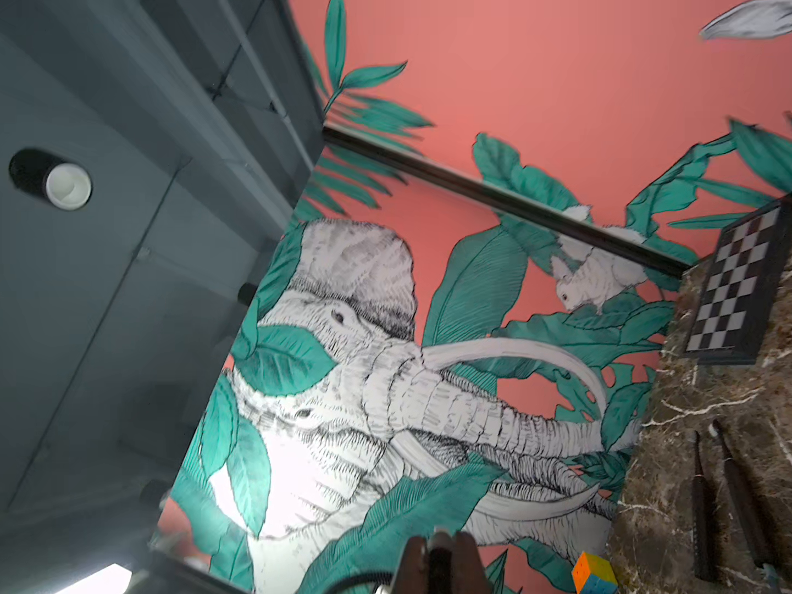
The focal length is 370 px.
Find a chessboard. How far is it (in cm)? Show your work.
Pixel: (730, 323)
Edges: (717, 363), (765, 206)
Apparent span = √((765 - 717)² + (363 - 206)²) = 164 px
Physical span ≈ 25.6 cm
Distance from the camera = focal length × physical span / apparent span = 370 × 25.6 / 164 = 57.8 cm
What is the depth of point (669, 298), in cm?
89.5
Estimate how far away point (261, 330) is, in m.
0.88
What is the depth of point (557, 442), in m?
0.85
